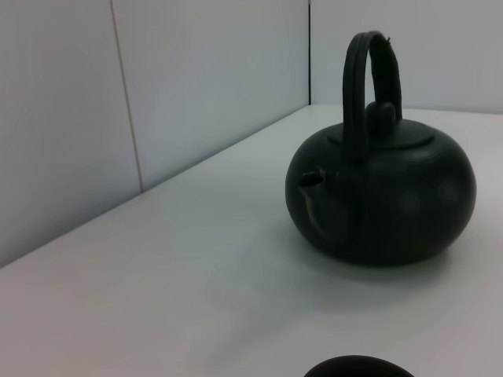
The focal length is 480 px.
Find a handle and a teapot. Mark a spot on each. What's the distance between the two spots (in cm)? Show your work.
Handle: pixel (387, 88), depth ≈ 36.0 cm
Teapot: pixel (381, 186), depth ≈ 30.0 cm
Difference across the image ≈ 7.7 cm
Depth difference = 36.0 − 30.0 = 6.0 cm
Total distance = √(difference across the image² + depth difference²) = √(7.7² + 6.0²) = 9.8 cm
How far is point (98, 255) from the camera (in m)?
0.39
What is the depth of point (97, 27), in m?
0.43
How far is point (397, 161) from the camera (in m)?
0.30
